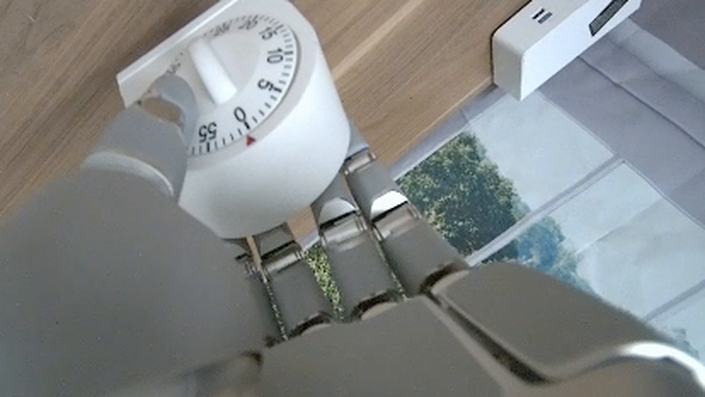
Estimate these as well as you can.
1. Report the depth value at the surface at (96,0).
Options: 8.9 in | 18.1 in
8.9 in
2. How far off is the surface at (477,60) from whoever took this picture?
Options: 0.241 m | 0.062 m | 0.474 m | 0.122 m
0.474 m
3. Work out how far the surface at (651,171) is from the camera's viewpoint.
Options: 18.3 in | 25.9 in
18.3 in
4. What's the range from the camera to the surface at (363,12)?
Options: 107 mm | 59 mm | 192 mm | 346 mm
346 mm
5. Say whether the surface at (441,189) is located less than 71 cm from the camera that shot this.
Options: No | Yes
Yes
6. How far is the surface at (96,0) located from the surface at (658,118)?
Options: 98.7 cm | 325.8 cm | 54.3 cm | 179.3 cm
54.3 cm
